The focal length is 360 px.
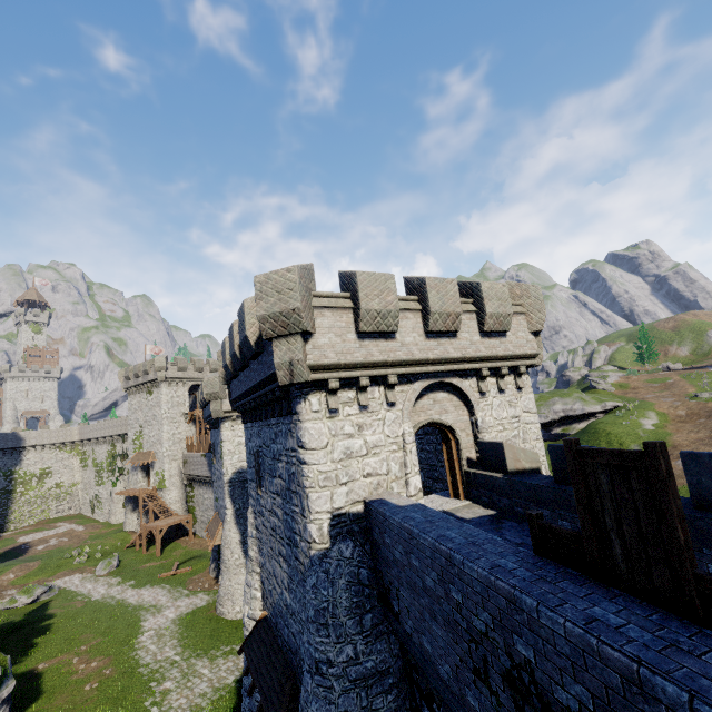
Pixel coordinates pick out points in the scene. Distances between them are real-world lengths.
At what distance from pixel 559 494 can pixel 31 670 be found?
32160mm

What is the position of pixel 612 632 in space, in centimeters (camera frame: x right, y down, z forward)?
(247, 266, 343)

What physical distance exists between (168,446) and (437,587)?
4901 centimetres

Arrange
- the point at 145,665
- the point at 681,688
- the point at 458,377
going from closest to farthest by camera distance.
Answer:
1. the point at 681,688
2. the point at 458,377
3. the point at 145,665

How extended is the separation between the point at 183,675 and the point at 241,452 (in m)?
13.0

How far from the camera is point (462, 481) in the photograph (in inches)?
488

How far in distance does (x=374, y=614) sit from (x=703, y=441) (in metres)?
43.5

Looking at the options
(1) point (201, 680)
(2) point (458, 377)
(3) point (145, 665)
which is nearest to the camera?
(2) point (458, 377)

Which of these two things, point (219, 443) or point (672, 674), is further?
point (219, 443)

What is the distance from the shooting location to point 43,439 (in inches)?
2489

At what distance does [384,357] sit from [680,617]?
8.20 metres

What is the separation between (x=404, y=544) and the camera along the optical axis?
7586mm

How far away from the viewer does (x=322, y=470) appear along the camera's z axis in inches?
389

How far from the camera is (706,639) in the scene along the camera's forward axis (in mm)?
3195

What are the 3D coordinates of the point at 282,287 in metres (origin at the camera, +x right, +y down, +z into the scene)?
(-2.01, -1.86, 9.66)

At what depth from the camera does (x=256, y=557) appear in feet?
53.1

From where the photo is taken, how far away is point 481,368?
1288cm

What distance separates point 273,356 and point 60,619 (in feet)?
111

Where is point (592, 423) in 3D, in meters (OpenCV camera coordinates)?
(30.73, 8.75, 46.28)

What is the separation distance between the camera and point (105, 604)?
96.6ft

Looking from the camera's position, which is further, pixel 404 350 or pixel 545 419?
pixel 545 419

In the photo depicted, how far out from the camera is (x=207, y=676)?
63.0 ft

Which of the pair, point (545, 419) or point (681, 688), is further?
point (545, 419)
